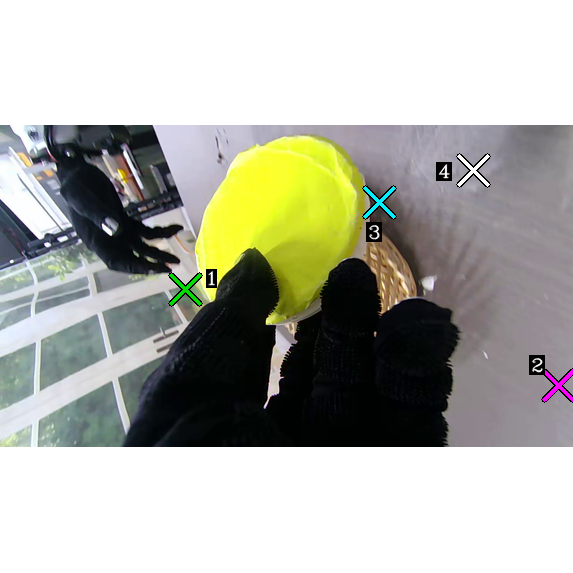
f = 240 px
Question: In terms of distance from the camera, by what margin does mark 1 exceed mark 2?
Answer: 65.7 cm

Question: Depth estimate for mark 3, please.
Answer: 23.5 cm

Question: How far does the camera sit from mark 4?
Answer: 16.3 cm

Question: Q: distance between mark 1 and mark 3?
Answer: 73.5 cm

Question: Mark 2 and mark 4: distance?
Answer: 17.1 cm

